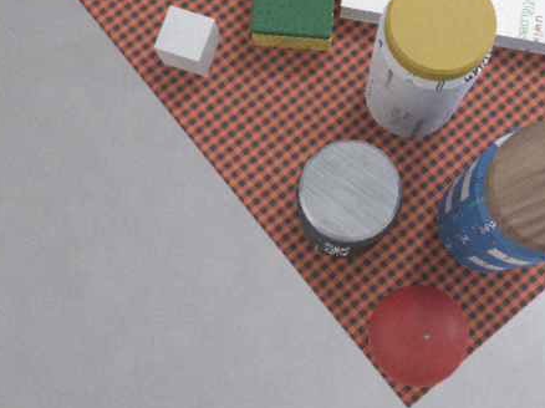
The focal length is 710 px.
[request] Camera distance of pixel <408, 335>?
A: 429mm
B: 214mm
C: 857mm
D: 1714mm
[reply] A
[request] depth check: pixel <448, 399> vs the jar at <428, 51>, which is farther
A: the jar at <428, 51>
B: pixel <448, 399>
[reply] B
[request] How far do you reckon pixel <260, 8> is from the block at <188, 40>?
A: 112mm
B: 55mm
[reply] B
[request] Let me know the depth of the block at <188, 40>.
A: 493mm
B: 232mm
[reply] A
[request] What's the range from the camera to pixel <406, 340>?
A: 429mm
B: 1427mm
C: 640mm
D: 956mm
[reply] A
